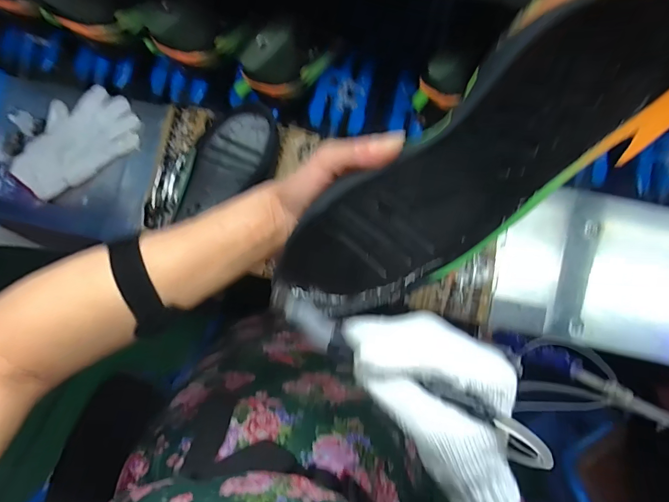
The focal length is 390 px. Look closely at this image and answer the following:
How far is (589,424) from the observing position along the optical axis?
81.7 cm

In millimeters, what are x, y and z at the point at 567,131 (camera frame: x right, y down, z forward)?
(139, -71, 227)

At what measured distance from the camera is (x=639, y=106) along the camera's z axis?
0.205 meters

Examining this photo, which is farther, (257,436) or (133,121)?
(133,121)

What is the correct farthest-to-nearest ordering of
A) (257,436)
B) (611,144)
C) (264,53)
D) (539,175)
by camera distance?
(264,53) → (257,436) → (539,175) → (611,144)

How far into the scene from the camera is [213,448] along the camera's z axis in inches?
14.30

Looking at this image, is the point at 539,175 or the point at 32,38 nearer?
the point at 539,175

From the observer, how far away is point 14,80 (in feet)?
2.266

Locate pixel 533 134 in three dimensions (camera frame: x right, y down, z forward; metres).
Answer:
(0.119, -0.070, 0.227)

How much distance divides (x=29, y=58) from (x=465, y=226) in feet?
2.725

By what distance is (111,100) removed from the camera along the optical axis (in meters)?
0.647

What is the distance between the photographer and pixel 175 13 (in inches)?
21.94

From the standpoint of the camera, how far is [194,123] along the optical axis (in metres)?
0.646

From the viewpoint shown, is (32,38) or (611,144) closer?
(611,144)

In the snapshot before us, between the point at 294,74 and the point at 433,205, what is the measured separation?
425mm

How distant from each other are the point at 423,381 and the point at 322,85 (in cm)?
56.1

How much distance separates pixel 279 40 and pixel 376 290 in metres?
0.420

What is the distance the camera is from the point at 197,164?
1.914 ft

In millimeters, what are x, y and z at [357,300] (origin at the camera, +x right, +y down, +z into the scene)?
(20, 40, 314)

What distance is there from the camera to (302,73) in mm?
607

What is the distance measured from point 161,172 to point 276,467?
1.640ft

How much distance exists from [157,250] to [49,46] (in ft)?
2.215

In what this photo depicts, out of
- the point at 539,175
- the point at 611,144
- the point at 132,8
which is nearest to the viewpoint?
the point at 611,144
